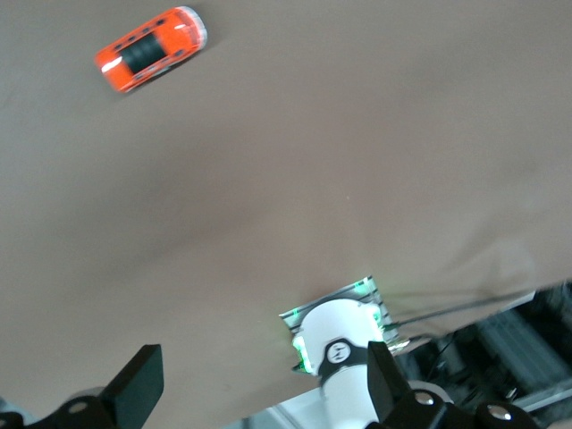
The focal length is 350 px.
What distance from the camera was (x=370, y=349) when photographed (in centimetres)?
14.2

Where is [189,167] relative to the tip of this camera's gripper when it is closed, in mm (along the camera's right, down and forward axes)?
(-135, -137, 346)

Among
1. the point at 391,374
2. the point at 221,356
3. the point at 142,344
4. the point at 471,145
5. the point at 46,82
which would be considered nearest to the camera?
the point at 391,374

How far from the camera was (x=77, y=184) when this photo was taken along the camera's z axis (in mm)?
499

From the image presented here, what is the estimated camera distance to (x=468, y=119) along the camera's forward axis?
533 millimetres

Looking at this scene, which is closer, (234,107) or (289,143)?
(234,107)

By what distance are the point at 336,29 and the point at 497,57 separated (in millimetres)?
242

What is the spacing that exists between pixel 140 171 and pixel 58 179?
0.115 meters

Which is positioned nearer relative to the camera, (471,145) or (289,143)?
(289,143)

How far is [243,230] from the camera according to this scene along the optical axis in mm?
578

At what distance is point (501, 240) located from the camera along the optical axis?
675 millimetres

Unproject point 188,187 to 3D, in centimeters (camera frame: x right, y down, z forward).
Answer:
(-15.3, -4.7, 52.5)

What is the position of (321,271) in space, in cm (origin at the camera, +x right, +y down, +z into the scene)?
(6.1, 9.9, 64.8)

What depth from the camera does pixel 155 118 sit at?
1.539ft

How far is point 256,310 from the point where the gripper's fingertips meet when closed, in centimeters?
52.6

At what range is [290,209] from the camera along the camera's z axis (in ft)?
1.872

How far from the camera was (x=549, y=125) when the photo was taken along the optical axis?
55.9 centimetres

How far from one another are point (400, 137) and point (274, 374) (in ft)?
1.902

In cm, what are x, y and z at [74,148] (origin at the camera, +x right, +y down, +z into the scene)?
(-29.5, -9.6, 47.3)

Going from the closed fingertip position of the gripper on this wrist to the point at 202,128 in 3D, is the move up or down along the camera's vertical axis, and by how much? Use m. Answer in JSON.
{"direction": "up", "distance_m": 0.189}

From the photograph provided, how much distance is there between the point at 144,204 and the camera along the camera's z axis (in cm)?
52.9

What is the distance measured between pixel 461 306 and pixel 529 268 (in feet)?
0.520

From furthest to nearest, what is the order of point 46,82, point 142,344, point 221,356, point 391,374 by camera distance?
point 221,356 → point 142,344 → point 46,82 → point 391,374

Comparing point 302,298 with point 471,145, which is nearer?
point 471,145

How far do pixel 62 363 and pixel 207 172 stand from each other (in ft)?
1.645

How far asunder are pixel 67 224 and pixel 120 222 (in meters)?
0.077

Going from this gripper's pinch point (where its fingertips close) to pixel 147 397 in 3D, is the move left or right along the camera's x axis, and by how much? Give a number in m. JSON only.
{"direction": "left", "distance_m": 0.045}
